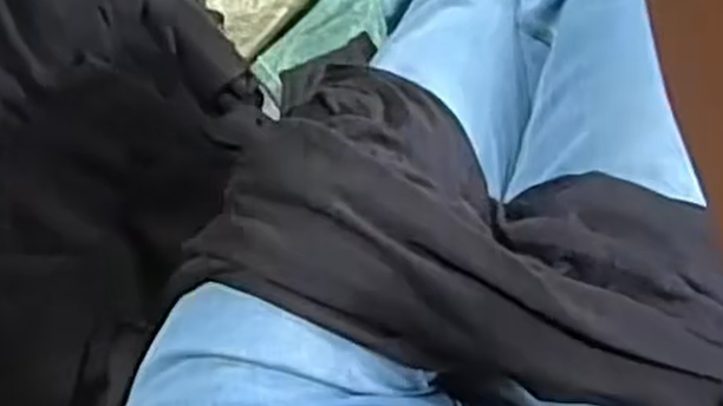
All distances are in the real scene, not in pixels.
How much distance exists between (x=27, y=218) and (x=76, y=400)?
16.8 cm

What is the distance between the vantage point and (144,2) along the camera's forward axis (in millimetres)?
741

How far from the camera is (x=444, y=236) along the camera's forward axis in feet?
1.62

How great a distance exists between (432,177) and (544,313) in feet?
0.34

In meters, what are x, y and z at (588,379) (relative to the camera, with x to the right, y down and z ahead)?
(0.124, 0.096, 0.482)

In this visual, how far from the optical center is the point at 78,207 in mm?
689

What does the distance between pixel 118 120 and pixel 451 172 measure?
27.8 centimetres

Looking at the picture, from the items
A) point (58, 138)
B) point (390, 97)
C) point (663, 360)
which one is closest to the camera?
point (663, 360)

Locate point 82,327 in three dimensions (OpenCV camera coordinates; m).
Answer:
(-0.216, 0.097, 0.721)

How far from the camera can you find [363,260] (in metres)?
0.49

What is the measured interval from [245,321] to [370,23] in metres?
0.43

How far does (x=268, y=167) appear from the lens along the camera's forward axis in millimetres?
561

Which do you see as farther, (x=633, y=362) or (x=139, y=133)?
(x=139, y=133)

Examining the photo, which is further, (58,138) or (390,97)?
(58,138)

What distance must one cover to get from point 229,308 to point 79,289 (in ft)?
0.81

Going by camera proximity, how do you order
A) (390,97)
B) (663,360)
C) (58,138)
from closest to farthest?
(663,360)
(390,97)
(58,138)

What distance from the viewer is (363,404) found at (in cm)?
47.7

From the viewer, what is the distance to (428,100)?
576 mm

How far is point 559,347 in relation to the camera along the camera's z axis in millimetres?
485

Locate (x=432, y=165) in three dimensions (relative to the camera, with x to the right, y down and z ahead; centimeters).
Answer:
(4.2, -2.2, 53.5)

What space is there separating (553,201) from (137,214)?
340 millimetres

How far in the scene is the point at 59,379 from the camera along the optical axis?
2.386ft

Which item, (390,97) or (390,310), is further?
(390,97)
